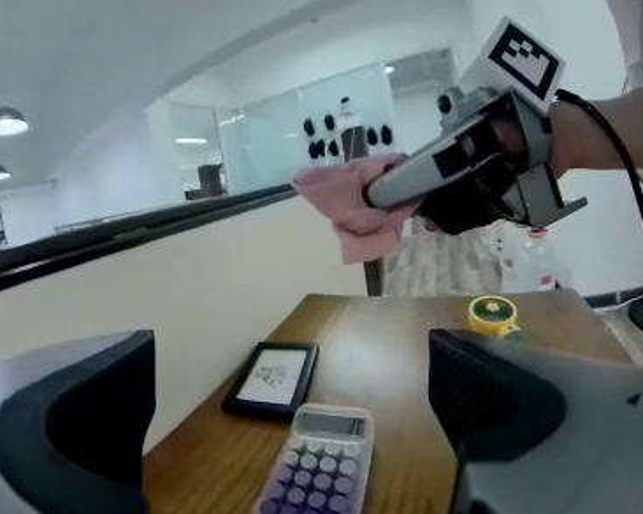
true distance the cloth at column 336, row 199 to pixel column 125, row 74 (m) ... 3.24
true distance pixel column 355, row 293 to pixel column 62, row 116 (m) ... 4.83
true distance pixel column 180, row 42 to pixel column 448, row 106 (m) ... 2.53
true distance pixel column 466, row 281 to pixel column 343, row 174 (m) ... 2.19
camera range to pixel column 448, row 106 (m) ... 0.21
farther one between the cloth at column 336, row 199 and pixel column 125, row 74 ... pixel column 125, row 74
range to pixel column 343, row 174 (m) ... 0.19
